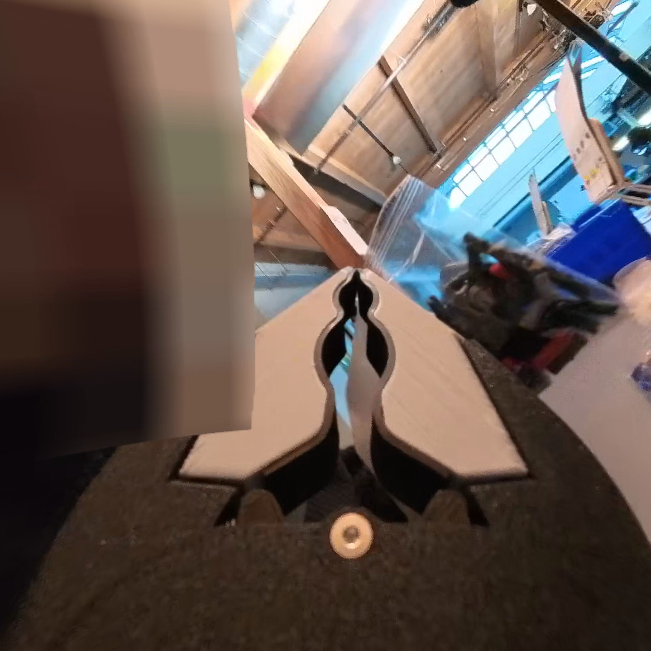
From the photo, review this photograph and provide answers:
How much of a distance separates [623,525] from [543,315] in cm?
8.0

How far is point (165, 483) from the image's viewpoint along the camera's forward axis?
6.8 cm

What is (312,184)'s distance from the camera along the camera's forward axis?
4432 mm

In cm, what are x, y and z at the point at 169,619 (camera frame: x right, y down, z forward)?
(-1.8, 3.5, 4.9)

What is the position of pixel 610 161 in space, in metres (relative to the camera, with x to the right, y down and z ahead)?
(0.866, -0.503, 0.977)

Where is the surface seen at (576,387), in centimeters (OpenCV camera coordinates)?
(24.3, 5.6, 32.6)

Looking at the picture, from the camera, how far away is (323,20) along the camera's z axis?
2242mm

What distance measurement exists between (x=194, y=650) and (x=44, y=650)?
2.0 centimetres

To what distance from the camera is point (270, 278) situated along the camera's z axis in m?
4.989

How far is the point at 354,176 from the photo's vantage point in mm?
4804

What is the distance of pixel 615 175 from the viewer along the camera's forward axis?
0.987 meters

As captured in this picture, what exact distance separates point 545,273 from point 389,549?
10.4cm

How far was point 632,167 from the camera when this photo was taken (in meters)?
3.622

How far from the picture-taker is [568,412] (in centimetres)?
29.7

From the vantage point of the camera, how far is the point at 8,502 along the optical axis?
22.6cm
